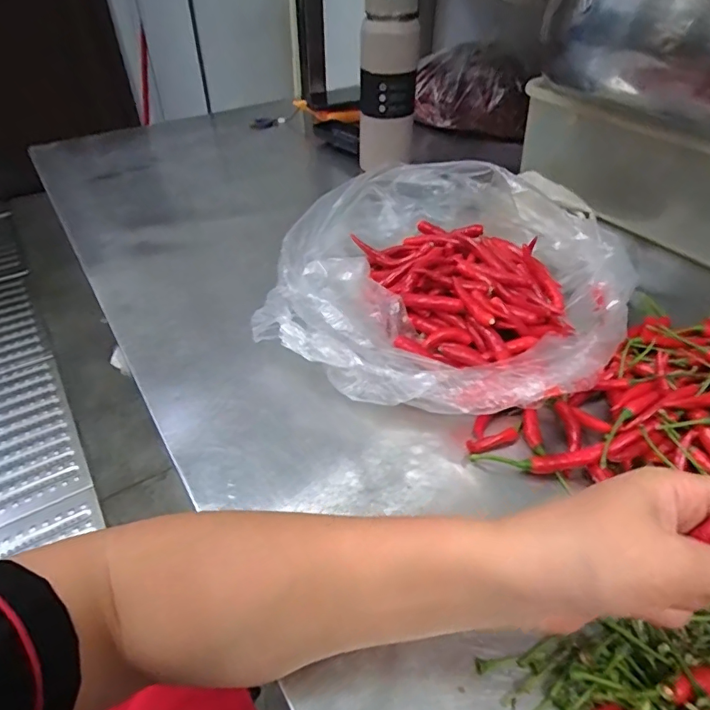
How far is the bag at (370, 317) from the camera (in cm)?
42.9
